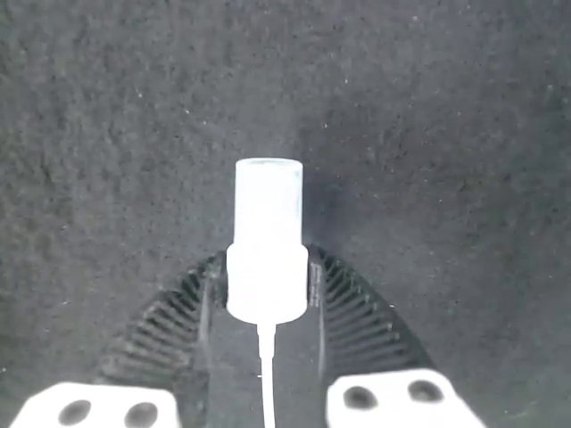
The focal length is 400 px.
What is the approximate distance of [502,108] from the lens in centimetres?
11.9

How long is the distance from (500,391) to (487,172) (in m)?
0.096

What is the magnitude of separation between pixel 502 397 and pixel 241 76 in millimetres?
160

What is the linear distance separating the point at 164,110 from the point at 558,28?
11.4cm

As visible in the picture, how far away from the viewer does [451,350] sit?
0.505 ft

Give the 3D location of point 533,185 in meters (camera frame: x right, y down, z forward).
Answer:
(0.079, -0.008, 0.127)

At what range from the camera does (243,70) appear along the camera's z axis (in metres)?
0.118

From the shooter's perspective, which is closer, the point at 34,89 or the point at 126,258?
the point at 34,89

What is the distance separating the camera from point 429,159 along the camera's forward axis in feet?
0.411

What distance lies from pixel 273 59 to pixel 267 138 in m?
0.023

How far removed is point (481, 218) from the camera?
0.432 ft

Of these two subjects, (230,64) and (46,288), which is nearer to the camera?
(230,64)

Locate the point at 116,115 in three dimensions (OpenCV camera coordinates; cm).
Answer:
(-5.0, -2.9, 12.4)

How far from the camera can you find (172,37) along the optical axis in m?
0.115

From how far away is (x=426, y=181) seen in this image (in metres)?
0.128

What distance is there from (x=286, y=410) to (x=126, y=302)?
0.079m

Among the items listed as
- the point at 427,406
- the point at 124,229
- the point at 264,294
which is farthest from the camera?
the point at 124,229

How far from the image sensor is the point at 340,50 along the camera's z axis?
0.115 meters

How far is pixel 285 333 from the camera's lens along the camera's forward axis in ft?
0.506

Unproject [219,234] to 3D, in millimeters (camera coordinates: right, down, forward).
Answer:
(-21, 8, 138)

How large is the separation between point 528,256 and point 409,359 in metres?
0.078

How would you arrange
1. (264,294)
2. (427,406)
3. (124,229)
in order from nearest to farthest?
(427,406)
(264,294)
(124,229)

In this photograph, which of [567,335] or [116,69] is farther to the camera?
[567,335]
